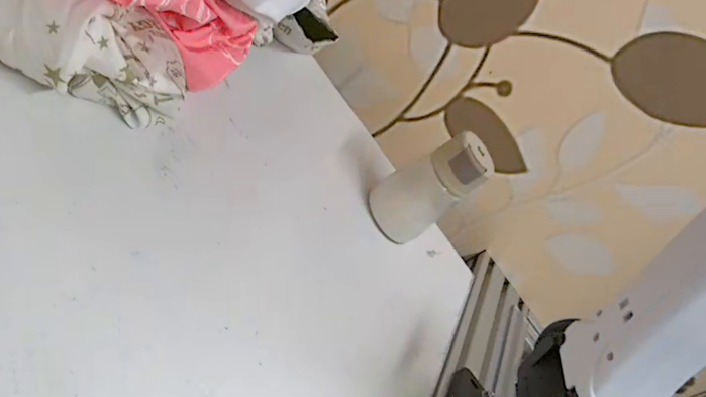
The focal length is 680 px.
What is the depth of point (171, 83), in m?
0.455
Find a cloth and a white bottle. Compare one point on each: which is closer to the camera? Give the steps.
Cloth: pixel (93, 47), depth ≈ 40.4 cm
White bottle: pixel (416, 195), depth ≈ 62.9 cm
Depths: 40.4 < 62.9
Closer to the camera: cloth
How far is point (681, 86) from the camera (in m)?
0.663
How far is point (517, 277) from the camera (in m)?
0.813
